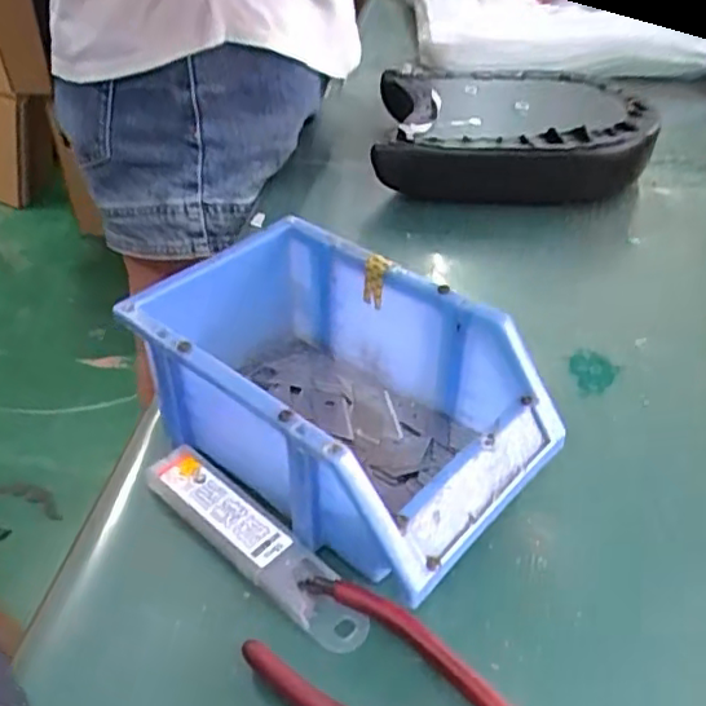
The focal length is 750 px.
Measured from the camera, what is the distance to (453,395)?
0.386 metres

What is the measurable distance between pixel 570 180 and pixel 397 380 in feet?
0.798

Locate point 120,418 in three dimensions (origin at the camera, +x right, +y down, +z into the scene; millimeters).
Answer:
(-421, 118, 1361)

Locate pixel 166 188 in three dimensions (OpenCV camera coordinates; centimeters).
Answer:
(-14.5, -12.8, 58.2)

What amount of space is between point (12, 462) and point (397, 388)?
1.146 meters

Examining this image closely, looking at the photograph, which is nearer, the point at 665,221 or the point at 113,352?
the point at 665,221

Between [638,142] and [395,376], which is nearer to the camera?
[395,376]

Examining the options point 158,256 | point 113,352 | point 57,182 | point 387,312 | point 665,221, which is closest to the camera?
point 387,312

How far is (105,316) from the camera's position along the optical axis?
62.31 inches

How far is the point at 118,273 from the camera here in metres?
1.707

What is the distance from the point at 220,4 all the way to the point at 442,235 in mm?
234

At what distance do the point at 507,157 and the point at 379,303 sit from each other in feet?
0.714

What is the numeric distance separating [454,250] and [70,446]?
99.9 centimetres

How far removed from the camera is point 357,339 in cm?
41.6

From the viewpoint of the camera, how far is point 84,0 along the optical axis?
581mm

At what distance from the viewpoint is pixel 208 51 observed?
537 millimetres

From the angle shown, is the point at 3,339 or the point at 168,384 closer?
the point at 168,384

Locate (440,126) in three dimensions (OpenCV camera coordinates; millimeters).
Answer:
(68, -176, 582)

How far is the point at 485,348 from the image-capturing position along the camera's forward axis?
0.355 metres

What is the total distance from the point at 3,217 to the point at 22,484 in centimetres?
95.6

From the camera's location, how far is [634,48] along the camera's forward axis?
0.805 metres

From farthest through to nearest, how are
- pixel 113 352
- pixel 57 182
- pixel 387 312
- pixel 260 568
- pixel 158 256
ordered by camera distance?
1. pixel 57 182
2. pixel 113 352
3. pixel 158 256
4. pixel 387 312
5. pixel 260 568

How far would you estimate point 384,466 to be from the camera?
36.7cm
